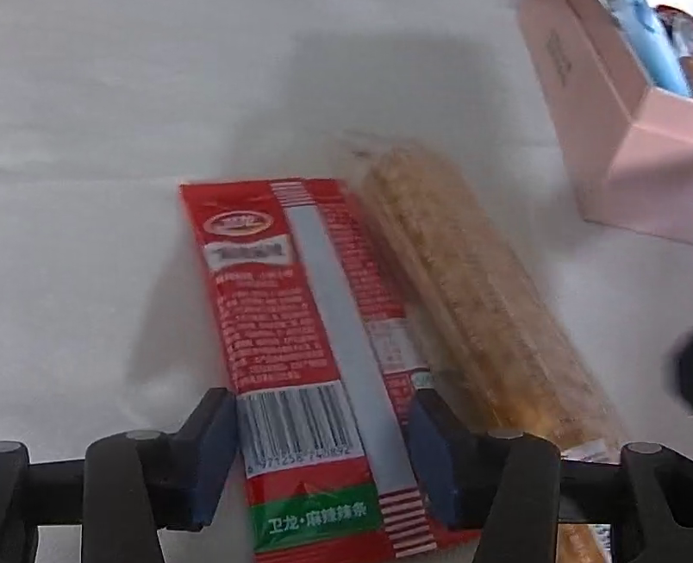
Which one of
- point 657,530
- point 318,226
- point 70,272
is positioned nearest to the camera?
point 657,530

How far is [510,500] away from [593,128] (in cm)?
21.0

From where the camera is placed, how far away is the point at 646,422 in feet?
0.61

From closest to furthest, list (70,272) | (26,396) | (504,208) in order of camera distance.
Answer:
(26,396) < (70,272) < (504,208)

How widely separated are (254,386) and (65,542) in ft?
0.20

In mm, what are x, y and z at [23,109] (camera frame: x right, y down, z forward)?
(-133, -70, 236)

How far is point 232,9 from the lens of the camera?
318mm

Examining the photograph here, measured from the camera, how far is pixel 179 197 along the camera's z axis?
0.22 m

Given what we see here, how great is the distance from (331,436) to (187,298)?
65 millimetres

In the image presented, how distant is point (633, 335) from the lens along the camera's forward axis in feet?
0.69

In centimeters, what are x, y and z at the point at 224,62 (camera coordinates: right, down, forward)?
(-5.6, -10.1, 28.2)

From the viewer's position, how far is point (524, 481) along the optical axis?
3.58 inches

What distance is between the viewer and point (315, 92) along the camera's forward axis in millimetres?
276

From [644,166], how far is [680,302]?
0.179 feet

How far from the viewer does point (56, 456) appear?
14.5 centimetres

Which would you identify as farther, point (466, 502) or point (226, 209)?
point (226, 209)

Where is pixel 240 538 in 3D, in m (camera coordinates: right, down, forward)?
(-0.024, 0.060, 0.141)

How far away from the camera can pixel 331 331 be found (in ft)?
0.57

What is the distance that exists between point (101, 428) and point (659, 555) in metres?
0.13

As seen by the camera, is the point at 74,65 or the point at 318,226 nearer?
the point at 318,226

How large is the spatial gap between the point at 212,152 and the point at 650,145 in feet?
0.55

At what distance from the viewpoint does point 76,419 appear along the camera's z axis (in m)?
0.15

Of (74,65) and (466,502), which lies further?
(74,65)
